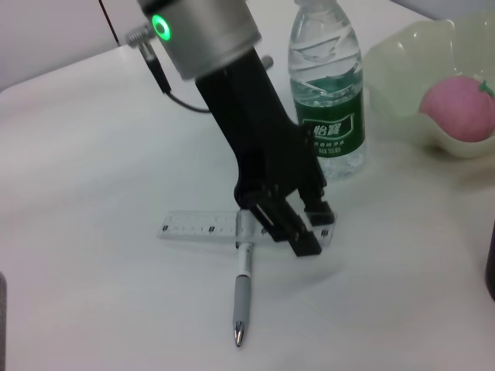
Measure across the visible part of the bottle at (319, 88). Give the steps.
True size ≈ 5.6 cm
Edge pixels: (292, 90), (362, 87)
Size in the image = √((362 - 292)² + (90 - 87)²) = 70 px
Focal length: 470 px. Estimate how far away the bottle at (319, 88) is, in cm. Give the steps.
Depth = focal length × true size / size in the image = 470 × 5.6 / 70 = 37.6 cm
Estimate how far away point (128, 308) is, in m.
0.371
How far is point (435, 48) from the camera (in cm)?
50.6
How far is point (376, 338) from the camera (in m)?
0.309
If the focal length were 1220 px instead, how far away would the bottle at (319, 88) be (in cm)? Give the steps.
Depth = focal length × true size / size in the image = 1220 × 5.6 / 70 = 97.6 cm
